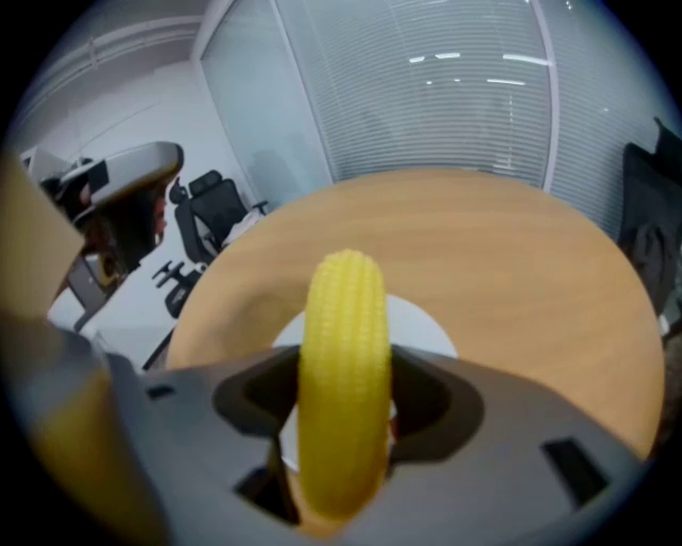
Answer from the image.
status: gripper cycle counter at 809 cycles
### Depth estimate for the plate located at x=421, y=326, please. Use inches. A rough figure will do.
5 in

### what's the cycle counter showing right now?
809 cycles

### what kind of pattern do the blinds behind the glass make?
thin horizontal stripes

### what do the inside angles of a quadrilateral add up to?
360 degrees

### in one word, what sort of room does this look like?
office

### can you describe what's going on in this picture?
a grey gripper is holding a yellow corn cob over a round wooden table, with a white plate underneath. behind the table there are glass partitions with blinds, and some black chairs stand around the room.

